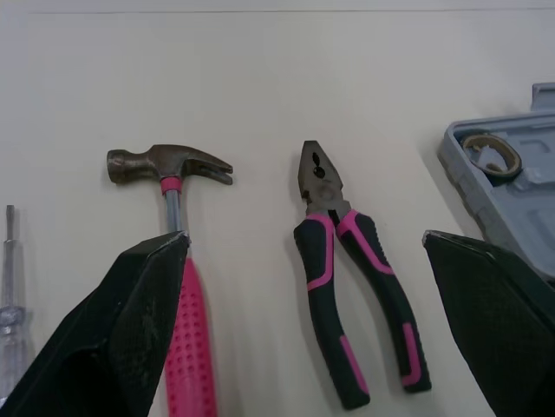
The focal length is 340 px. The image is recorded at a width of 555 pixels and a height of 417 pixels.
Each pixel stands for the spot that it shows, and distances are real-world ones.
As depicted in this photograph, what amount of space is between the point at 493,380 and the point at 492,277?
22 millimetres

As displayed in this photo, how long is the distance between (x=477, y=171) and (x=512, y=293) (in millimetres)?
187

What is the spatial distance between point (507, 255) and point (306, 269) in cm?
11.9

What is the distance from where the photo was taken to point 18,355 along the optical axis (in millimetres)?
154

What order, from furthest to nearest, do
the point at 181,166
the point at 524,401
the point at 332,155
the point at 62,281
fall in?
the point at 332,155
the point at 181,166
the point at 62,281
the point at 524,401

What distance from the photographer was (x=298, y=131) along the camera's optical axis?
0.245 m

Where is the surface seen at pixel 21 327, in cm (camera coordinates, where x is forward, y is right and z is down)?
(16.0, -12.2, 5.6)

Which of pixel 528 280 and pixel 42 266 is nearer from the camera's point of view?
pixel 528 280

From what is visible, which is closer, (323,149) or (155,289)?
(155,289)

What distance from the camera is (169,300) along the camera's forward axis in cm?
8.2

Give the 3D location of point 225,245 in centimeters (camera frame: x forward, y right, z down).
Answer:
(19.5, -3.0, 2.1)

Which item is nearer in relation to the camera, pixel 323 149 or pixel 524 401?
pixel 524 401

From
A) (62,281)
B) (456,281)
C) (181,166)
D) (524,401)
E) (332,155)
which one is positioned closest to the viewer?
(524,401)

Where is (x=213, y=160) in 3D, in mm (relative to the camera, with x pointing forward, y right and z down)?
(213, -40, -30)

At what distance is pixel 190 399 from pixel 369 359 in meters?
0.087

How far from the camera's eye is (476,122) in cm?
24.6

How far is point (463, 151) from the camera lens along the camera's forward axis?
235 mm

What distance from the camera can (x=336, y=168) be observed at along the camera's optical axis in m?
0.230

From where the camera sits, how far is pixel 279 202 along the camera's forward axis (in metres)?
0.213

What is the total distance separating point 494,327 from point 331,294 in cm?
10.7

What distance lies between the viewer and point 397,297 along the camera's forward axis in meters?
0.177

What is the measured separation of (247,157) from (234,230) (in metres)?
0.055

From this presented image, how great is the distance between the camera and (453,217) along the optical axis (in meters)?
0.219
